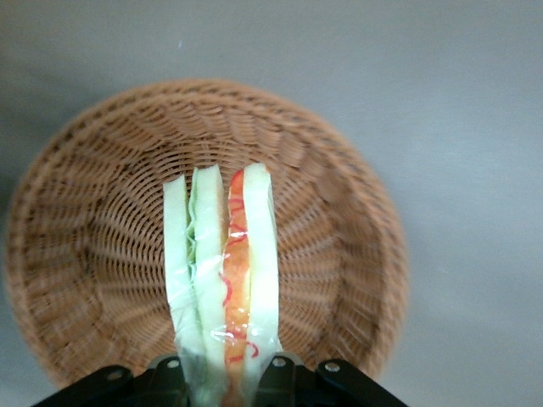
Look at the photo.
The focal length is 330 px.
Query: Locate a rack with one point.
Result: not in view
